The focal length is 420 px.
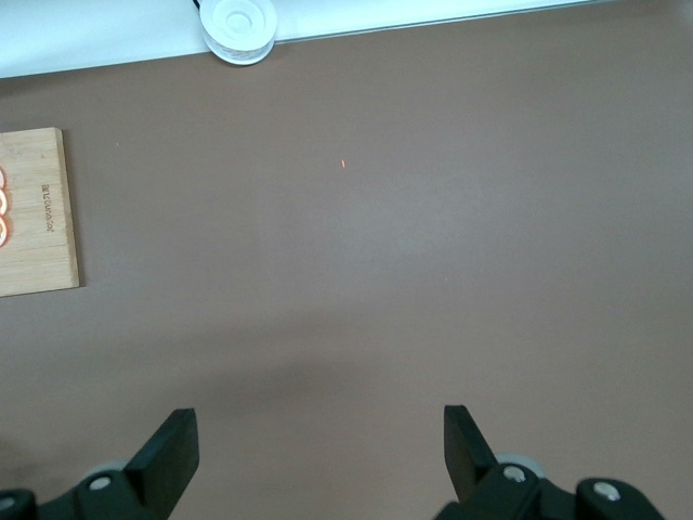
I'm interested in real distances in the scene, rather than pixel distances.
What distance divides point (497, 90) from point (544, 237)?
233mm

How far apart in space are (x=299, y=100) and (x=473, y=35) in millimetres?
283

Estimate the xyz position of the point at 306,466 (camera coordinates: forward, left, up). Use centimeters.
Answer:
(61.9, 6.3, -30.4)

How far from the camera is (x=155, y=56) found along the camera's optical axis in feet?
2.081

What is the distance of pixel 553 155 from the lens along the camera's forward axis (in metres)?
0.628

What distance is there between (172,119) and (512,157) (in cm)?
51.7

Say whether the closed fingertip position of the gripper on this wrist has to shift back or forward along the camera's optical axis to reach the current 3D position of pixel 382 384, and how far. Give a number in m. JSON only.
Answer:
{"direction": "forward", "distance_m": 0.458}

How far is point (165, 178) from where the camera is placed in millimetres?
630

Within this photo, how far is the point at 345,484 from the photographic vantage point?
0.618m

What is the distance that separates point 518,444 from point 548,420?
0.189 ft

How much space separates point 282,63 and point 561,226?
1.603ft

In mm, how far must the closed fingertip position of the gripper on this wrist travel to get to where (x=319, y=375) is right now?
473

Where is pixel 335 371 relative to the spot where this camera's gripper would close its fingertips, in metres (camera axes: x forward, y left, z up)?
(0.459, 0.010, -0.103)

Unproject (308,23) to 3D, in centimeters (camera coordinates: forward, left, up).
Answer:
(63.1, 6.2, 36.1)

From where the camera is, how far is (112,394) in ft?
2.044

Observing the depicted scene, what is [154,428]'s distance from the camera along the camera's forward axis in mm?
622

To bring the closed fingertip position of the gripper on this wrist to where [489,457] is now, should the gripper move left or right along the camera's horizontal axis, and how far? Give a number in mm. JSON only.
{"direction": "right", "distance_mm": 50}

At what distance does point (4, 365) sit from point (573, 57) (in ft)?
3.203

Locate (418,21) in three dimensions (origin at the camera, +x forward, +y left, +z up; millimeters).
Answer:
(630, -105, 365)

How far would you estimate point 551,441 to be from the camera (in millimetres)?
619

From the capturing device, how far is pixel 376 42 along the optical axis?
2.074 feet

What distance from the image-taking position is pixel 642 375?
620 millimetres
